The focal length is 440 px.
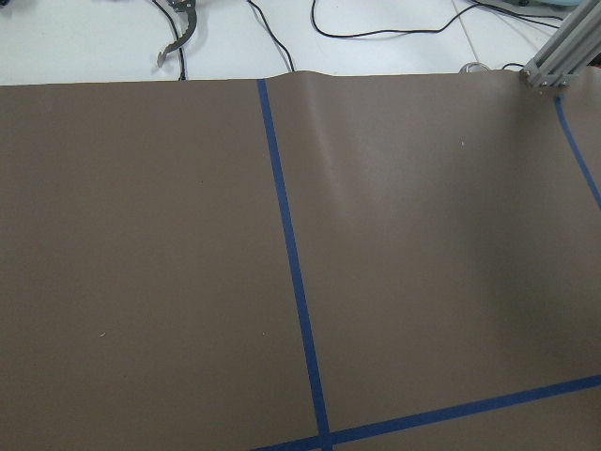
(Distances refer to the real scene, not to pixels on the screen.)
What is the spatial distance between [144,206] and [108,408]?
190 mm

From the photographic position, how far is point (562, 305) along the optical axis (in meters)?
0.476

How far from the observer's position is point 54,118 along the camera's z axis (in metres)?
0.466

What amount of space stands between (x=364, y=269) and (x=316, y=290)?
0.057m

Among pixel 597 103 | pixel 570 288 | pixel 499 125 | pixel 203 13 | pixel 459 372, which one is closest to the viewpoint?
pixel 459 372

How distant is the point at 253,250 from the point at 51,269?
0.188m

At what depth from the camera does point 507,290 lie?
47.3 centimetres

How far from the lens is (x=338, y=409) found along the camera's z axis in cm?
39.7

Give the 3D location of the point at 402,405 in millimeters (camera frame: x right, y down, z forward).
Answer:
(95, 167, 408)

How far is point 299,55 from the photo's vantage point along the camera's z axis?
0.697 meters

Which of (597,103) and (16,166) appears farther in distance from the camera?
(597,103)

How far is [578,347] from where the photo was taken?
46.1 centimetres

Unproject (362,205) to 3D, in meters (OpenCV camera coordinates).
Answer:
(0.069, -0.024, 0.486)

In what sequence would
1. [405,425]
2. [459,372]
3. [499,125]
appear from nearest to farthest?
[405,425] < [459,372] < [499,125]

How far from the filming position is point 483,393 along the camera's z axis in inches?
16.72

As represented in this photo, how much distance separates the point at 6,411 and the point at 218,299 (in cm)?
19.3

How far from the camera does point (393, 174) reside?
1.669ft

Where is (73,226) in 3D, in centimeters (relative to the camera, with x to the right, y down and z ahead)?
(-22.0, 0.0, 42.4)

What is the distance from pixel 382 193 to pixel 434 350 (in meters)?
0.178

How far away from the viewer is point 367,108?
0.541 metres

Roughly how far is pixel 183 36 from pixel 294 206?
1.176 ft

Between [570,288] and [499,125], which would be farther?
[499,125]

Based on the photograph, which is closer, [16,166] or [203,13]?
[16,166]
